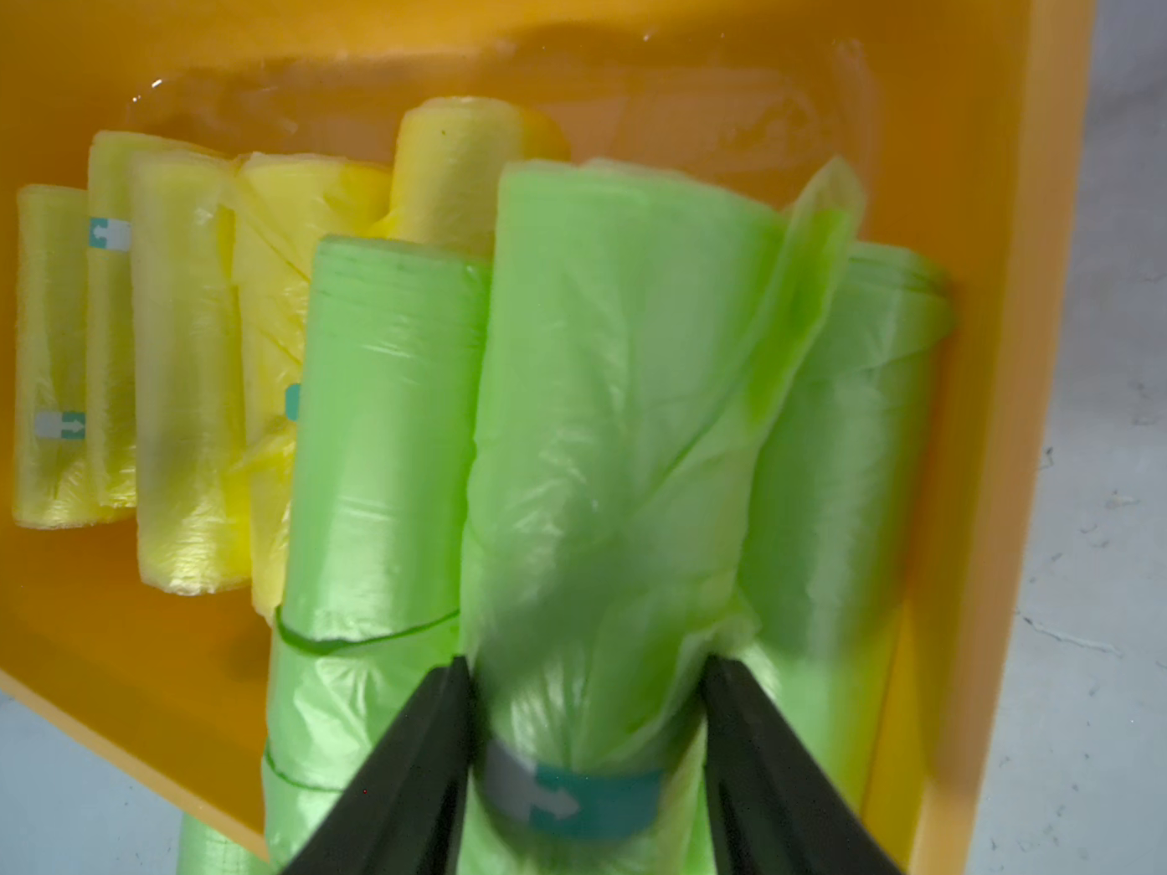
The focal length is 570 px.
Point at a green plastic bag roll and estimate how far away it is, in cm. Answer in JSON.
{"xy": [398, 299], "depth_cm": 10.1}
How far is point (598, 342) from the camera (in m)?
0.083
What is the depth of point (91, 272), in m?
0.207
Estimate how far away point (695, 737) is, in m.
0.088
